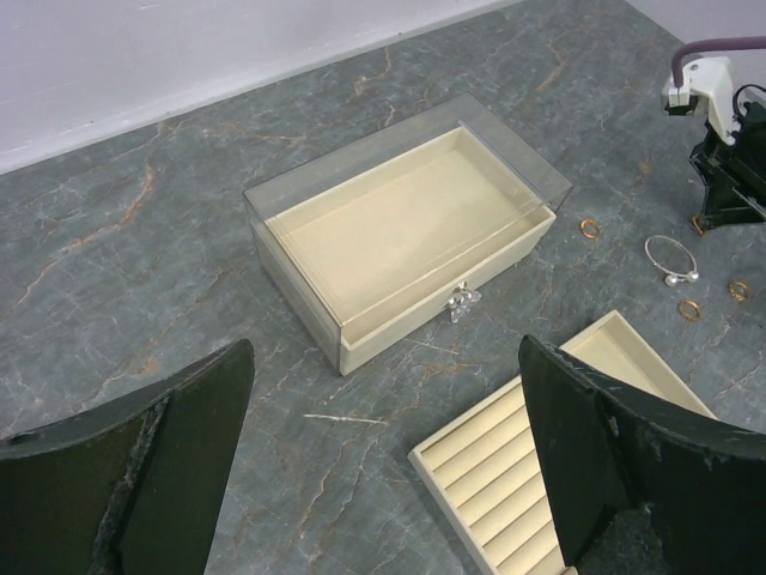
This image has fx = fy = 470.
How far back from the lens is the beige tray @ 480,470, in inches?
14.1
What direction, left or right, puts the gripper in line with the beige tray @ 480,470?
right
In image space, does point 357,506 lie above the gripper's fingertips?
no
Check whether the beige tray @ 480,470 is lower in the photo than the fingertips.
yes
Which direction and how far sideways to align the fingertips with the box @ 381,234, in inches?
0.2 left
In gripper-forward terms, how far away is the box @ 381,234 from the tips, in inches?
8.9
